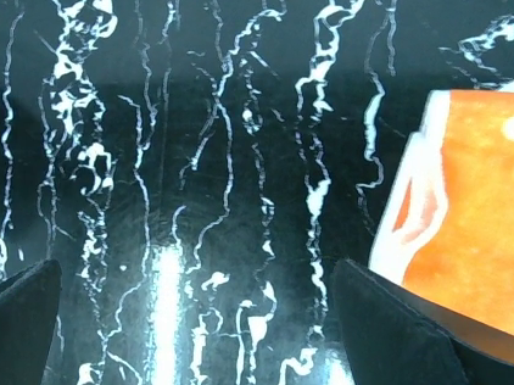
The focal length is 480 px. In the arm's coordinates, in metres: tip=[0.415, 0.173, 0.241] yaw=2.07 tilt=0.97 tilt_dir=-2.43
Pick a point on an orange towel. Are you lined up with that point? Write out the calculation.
Orange towel: at (481, 234)
Spot straight below the gripper: (286, 254)
Gap right in the picture ≈ 0.108 m
Gap up in the picture ≈ 0.012 m
Picture right, in the arm's axes = (cos(yaw), sin(yaw)) = (cos(2.07), sin(2.07)) = (-0.479, 0.878)
Picture up, in the arm's axes = (-sin(yaw), cos(yaw)) = (-0.878, -0.479)
Move = gap right × picture right + gap up × picture up = 0.108 × (-0.479, 0.878) + 0.012 × (-0.878, -0.479) = (-0.062, 0.089) m
New position = tip + move = (0.415, 0.173) + (-0.062, 0.089) = (0.353, 0.262) m
Distance to move = √((-0.062)² + 0.089²) = 0.108 m
Lined up (within 0.02 m)? 0.108 ≥ 0.02, so no
